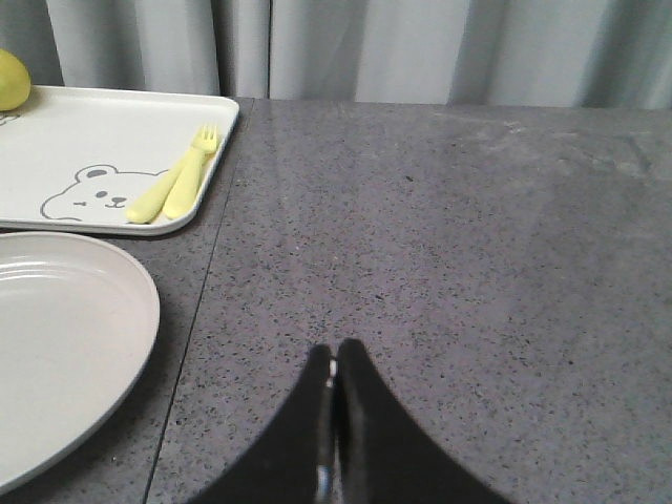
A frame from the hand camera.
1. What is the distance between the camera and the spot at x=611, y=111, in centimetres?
67.9 cm
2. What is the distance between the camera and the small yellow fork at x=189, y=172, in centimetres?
46.5 cm
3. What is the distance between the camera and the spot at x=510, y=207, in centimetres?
47.5 cm
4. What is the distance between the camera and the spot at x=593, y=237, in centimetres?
44.1 cm
